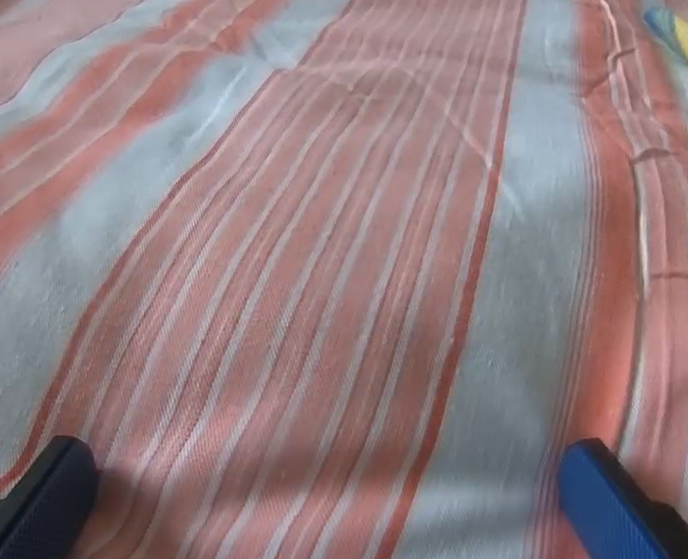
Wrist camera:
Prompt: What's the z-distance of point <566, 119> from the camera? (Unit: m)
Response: 0.186 m

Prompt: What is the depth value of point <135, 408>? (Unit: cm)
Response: 11.1 cm

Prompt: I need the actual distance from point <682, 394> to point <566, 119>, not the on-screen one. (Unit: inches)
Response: 4.4 in

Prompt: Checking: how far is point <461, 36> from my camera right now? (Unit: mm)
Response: 231 mm

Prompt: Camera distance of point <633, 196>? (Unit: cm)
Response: 15.9 cm

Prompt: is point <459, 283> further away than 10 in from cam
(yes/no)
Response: no

